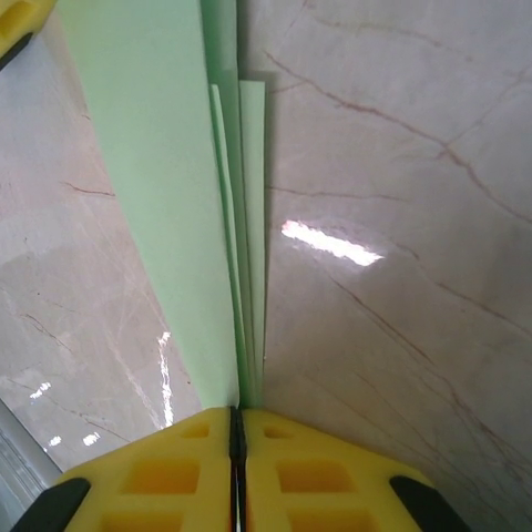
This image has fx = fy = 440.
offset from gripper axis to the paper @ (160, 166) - 1 inch to the left, then 2 inches up.
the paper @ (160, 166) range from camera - 3 inches.
